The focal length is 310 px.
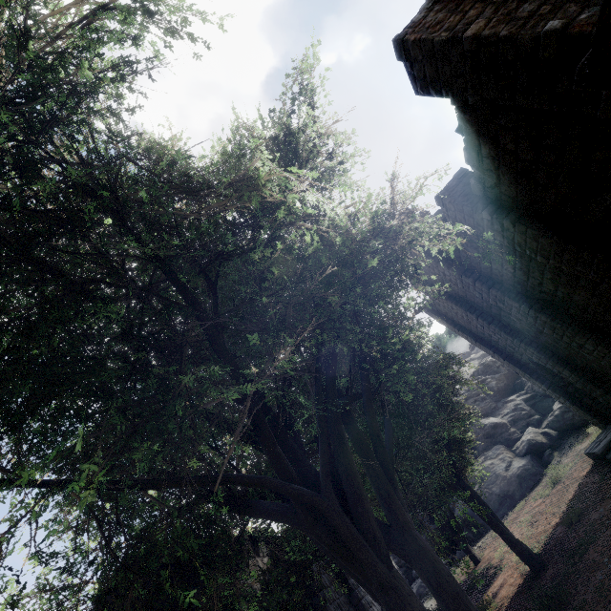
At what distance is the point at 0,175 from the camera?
6.77 ft

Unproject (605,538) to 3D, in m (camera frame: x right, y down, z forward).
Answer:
(9.35, 7.27, 9.52)

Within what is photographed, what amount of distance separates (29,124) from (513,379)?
134 ft

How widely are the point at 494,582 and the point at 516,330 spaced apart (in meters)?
11.5

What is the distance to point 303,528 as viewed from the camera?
3.78 metres

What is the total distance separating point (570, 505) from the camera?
1362 cm

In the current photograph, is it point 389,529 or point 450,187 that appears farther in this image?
point 450,187

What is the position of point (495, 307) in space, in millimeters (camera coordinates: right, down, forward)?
(9449, 118, 15156)

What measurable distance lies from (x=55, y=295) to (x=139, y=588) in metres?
3.00

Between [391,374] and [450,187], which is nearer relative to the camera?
[391,374]

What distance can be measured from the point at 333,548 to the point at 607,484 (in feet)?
50.2

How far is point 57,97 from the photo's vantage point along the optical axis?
1.94 m

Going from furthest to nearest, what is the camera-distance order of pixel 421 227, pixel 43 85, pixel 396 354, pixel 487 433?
pixel 487 433, pixel 396 354, pixel 421 227, pixel 43 85

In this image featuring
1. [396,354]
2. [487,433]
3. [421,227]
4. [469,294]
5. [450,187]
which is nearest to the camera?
[421,227]

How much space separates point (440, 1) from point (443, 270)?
415 inches

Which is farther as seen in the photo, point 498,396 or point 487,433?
point 498,396

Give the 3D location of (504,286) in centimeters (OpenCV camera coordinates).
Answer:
(836, -78, 1283)

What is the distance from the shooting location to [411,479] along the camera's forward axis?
542 inches

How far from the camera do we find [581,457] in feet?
58.9

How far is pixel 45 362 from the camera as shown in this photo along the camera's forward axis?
2.49 m

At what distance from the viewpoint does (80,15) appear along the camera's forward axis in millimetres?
2557

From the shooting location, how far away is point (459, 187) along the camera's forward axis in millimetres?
10117

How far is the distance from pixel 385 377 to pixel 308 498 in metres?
2.93
